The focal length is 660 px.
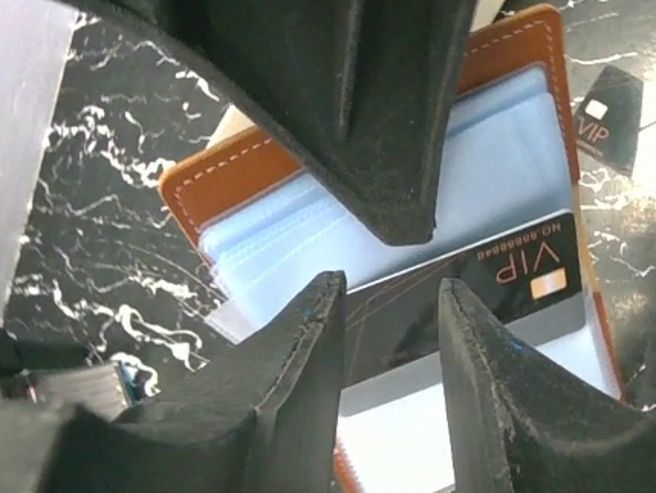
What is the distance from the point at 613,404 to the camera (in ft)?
0.249

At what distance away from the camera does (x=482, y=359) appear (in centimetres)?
9.2

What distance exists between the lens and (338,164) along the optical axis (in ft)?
0.496

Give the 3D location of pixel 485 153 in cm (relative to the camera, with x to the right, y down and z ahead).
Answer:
(4.0, -2.3, 16.4)

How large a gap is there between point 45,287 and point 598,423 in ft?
2.188

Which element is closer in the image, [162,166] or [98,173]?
[162,166]

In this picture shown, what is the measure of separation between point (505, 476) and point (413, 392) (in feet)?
0.477

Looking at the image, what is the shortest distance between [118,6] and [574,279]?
143 mm

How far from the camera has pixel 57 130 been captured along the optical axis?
696 mm

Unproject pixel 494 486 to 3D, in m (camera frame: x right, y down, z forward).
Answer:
(0.017, 0.024, 0.067)

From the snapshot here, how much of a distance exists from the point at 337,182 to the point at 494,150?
0.139 ft

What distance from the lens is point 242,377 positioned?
9.0 cm

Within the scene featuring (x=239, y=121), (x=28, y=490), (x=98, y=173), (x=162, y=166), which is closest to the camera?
(x=28, y=490)

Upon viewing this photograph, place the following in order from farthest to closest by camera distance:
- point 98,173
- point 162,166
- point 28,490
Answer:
point 98,173 → point 162,166 → point 28,490

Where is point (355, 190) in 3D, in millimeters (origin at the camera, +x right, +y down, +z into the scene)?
(7, -13, 155)

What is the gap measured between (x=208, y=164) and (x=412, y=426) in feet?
0.360

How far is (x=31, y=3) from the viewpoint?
26.61 inches

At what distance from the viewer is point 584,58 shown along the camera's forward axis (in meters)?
0.390

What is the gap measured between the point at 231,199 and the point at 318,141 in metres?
0.027

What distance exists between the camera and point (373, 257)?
174 millimetres

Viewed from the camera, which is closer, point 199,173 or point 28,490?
point 28,490

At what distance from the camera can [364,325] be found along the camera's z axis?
0.608 ft

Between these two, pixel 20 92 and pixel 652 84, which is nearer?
pixel 652 84
